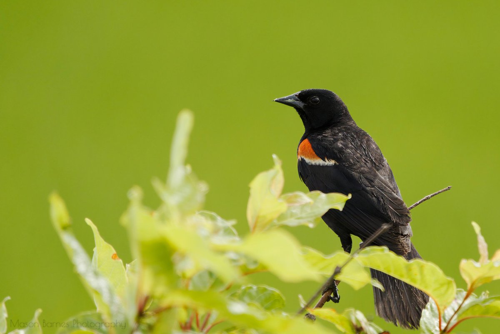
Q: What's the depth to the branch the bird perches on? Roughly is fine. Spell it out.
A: five hundred sixty-eight millimetres
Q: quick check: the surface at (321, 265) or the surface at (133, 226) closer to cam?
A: the surface at (133, 226)
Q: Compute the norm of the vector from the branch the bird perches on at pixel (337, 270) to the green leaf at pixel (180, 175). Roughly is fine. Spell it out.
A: one hundred fifty-two millimetres
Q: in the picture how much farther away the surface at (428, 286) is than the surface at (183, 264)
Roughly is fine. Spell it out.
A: ninety-two millimetres
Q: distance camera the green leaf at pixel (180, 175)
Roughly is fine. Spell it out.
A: five hundred five millimetres
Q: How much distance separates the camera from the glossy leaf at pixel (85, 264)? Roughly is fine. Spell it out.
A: five hundred twenty-three millimetres
